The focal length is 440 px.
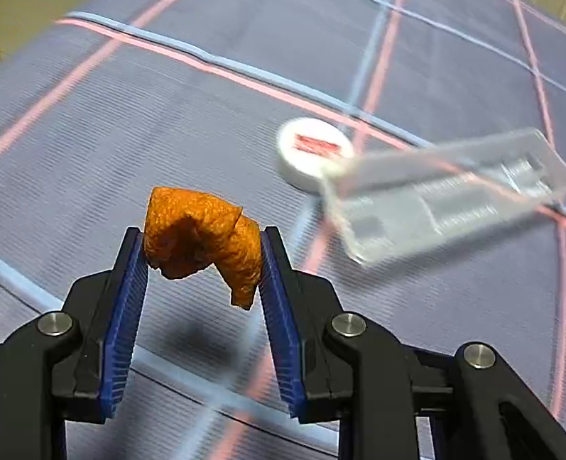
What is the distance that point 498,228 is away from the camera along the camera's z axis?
8.90 inches

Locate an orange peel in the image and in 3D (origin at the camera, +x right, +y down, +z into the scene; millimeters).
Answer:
[207, 245], at (-17, 4, 102)

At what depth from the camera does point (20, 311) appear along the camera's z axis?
0.482 feet

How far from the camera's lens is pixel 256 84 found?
24.3 centimetres

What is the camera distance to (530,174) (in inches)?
9.93

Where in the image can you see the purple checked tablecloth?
(417, 53)

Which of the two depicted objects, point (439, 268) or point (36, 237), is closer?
point (36, 237)

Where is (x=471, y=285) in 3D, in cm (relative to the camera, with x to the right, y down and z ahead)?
(9.4, 3.0, 20.2)

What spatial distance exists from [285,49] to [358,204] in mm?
123

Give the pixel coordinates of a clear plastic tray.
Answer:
(452, 191)

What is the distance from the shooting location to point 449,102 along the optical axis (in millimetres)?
276

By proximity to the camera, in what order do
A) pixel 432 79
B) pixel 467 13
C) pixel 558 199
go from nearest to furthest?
1. pixel 558 199
2. pixel 432 79
3. pixel 467 13

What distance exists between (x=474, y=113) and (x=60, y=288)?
27.1cm

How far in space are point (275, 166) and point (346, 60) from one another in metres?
0.110

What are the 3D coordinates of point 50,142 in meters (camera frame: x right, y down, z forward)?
(-0.113, -0.040, 0.190)

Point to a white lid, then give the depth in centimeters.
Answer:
(313, 145), 21.1 centimeters

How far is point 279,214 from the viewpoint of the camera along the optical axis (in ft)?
0.655

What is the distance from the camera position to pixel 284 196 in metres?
0.206

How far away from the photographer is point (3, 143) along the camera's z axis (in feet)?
0.598

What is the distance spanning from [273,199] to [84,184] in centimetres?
8.7

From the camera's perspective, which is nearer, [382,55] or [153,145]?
[153,145]
